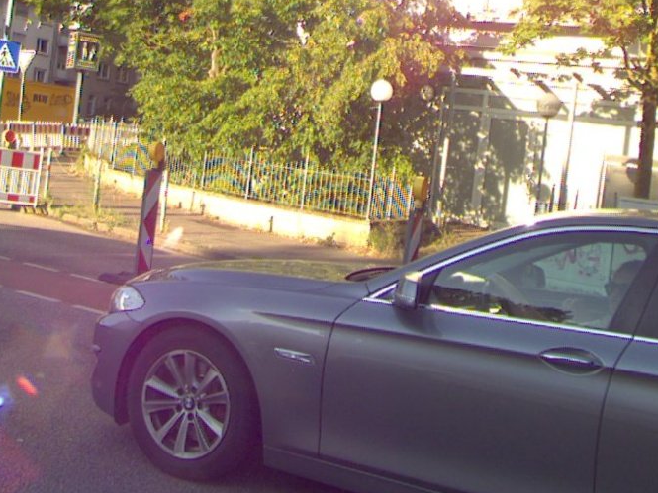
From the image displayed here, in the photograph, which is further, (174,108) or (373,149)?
(174,108)

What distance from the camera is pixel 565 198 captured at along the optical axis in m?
16.6

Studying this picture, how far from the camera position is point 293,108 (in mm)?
17802

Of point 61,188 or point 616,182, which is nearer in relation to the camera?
point 616,182

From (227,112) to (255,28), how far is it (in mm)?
1728

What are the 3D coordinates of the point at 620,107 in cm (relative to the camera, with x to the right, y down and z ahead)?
(557, -261, 1918)

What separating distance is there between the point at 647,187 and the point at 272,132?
21.2 ft

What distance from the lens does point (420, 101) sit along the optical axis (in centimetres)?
2078

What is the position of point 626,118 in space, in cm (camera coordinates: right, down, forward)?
(568, -241, 1917)

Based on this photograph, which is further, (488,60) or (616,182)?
(488,60)

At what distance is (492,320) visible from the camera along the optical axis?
12.9 ft

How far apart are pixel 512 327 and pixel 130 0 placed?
20605 mm

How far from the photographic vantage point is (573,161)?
64.0 ft

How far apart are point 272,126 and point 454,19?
4.32 meters

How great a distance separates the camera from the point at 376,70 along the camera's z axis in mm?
16238

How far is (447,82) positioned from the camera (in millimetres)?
20520

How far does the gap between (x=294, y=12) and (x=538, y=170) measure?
5831 mm

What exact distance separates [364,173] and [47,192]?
6040 mm

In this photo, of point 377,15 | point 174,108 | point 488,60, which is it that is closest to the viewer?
point 377,15

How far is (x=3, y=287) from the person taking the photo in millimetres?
8830

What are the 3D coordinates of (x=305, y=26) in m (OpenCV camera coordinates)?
(-0.47, -4.05, 18.31)

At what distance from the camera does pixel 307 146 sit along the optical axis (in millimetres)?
17732

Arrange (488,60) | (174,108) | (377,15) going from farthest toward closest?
(488,60) → (174,108) → (377,15)
